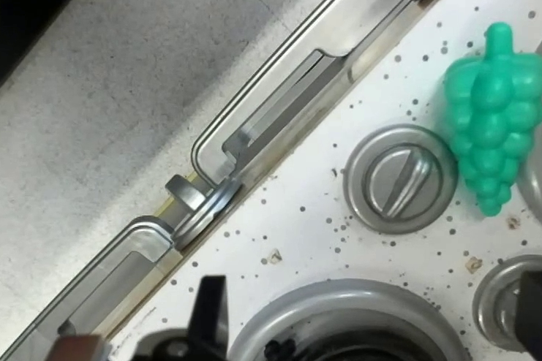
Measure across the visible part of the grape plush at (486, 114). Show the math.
True size ~ 3.8 cm
Edge pixels: (445, 98), (533, 134)
Size in pixels = sqrt((533 - 445)**2 + (134 - 98)**2) = 95 px
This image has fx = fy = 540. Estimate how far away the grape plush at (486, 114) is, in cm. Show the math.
Distance from the camera = focal length * true size / size in pixels = 540 * 3.8 / 95 = 21.6 cm
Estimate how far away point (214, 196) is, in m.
0.309
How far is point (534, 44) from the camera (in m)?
0.233
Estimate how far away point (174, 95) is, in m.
0.802
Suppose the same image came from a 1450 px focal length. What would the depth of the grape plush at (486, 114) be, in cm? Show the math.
Distance from the camera = focal length * true size / size in pixels = 1450 * 3.8 / 95 = 58.0 cm
